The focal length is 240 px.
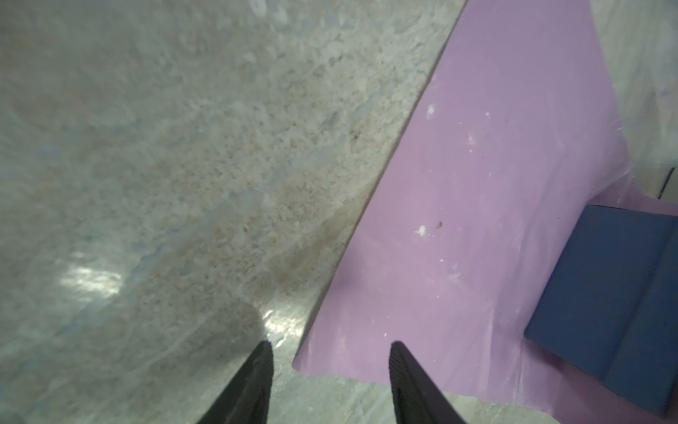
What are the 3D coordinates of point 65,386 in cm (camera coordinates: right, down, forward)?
(-8.4, 5.0, 7.4)

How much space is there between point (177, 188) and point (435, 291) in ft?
0.46

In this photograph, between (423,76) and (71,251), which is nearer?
(71,251)

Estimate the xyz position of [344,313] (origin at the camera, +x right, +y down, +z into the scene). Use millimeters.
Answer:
(5, 45, 118)

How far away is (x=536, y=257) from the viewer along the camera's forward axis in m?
0.20

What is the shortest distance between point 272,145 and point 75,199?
0.06m

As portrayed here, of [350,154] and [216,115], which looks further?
[350,154]

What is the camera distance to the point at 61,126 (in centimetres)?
6.3

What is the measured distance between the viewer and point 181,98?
2.87 inches

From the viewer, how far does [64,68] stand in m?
0.06

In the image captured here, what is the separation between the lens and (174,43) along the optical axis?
0.228 ft

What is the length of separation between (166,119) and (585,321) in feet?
0.96

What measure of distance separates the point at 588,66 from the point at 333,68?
0.674 feet

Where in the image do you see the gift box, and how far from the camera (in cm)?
(605, 315), 17.9 cm

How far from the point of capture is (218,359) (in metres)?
0.09

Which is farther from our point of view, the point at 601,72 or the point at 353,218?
the point at 601,72

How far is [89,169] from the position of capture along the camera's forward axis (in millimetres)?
67

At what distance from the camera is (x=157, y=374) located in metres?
0.09
